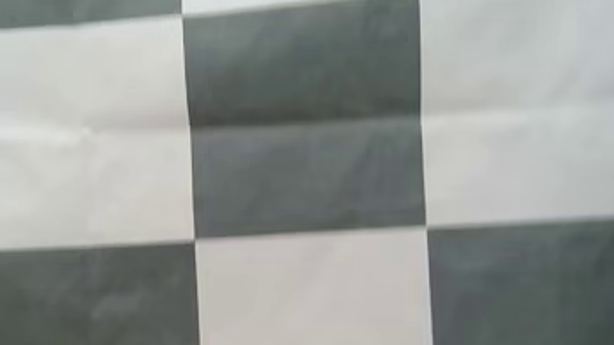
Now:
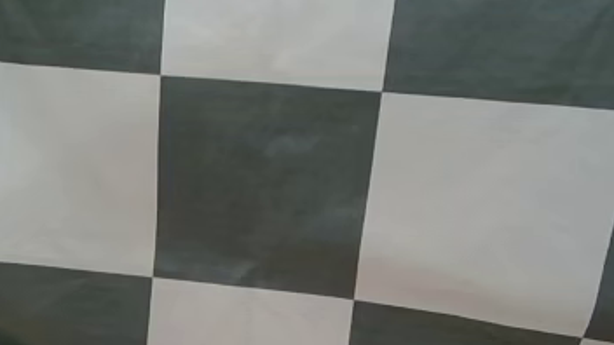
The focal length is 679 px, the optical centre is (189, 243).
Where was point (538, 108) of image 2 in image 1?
[337, 237]
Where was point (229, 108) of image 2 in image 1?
[48, 276]
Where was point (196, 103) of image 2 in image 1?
[14, 276]
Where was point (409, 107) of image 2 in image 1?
[222, 251]
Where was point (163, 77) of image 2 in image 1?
out of view
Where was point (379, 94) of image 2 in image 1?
[192, 243]
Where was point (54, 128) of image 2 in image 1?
out of view
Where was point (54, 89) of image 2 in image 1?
out of view
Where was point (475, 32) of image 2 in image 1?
[266, 175]
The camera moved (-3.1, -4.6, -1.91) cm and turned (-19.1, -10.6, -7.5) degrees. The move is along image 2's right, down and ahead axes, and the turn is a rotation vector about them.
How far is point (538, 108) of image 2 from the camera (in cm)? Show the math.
In image 1: (337, 237)
Lens distortion: small
Without the rotation = (337, 237) rotated by (19.1, 10.6, 7.5) degrees = (505, 25)
Shift in y = 25 - 108 = -83 px
Pixels from centre = 25 - 243 = -218 px
Depth = (focal length × move down - pixels from centre × move ahead) / shift = (679 × (-4.6) - (-218) × (-1.91)) / (-83) = (-3123.4 - 416.38) / (-83) = -3539.78 / (-83) = 42.6 cm
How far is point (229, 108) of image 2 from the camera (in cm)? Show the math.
In image 1: (48, 276)
Lens distortion: small
Without the rotation = (48, 276) rotated by (19.1, 10.6, 7.5) degrees = (185, 35)
Shift in y = 35 - 108 = -73 px
Pixels from centre = 35 - 243 = -208 px
Depth = (focal length × move down - pixels from centre × move ahead) / shift = (679 × (-4.6) - (-208) × (-1.91)) / (-73) = (-3123.4 - 397.28) / (-73) = -3520.68 / (-73) = 48.2 cm
